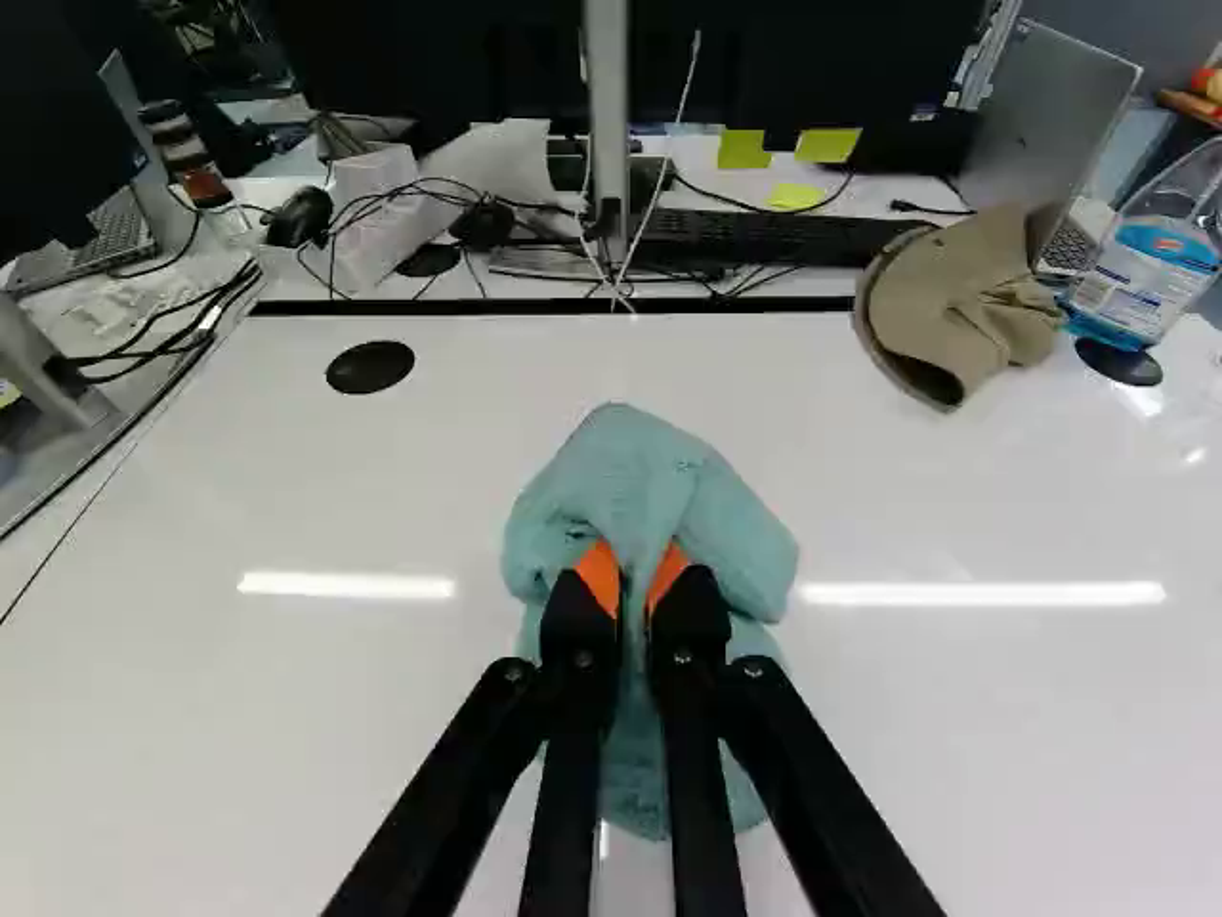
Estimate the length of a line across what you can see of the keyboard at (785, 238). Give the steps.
True span ≈ 32.5 cm
Endpoints: (642, 235), (888, 241)
Span in pixels = √((888 − 642)² + (241 − 235)²) = 246 px
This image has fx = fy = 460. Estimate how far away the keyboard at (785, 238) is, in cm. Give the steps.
Distance = focal length × true span / span in pixels = 460 × 32.5 / 246 = 60.8 cm
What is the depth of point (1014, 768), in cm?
26.1
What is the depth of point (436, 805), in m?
0.091
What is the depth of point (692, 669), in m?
0.123
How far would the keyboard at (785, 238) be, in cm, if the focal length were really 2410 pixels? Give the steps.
Distance = focal length × true span / span in pixels = 2410 × 32.5 / 246 = 318.4 cm
